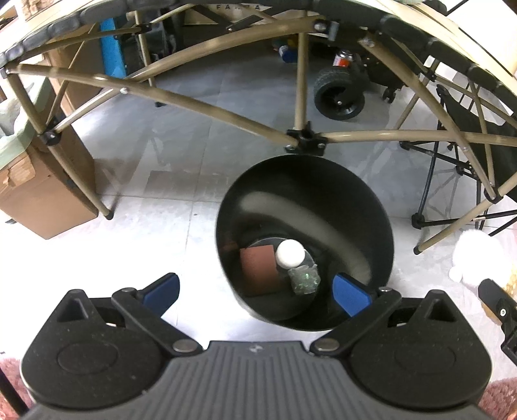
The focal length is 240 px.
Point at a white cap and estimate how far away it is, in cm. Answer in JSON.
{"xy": [290, 252], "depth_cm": 49.6}
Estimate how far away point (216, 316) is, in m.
0.465
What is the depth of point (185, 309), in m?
0.465
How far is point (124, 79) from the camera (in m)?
0.193
